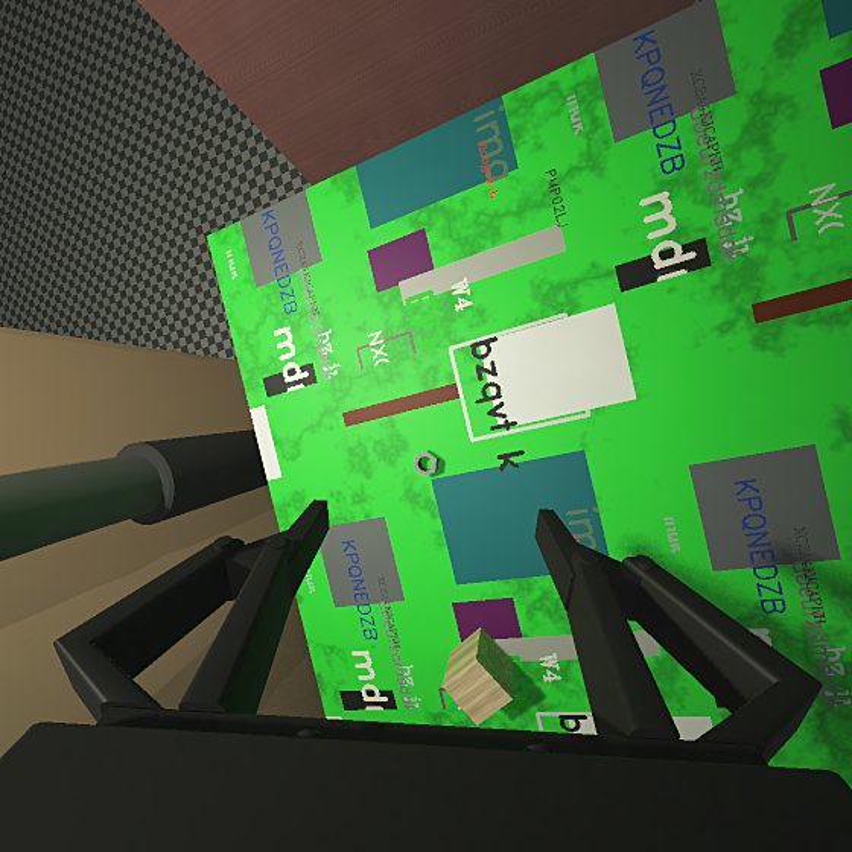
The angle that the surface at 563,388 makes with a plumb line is 90°.
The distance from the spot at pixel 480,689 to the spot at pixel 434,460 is 18 cm.
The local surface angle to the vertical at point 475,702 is 90°.
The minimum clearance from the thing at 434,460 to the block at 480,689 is 14 cm.
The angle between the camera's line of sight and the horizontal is 75°.
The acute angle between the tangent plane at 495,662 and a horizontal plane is 90°.
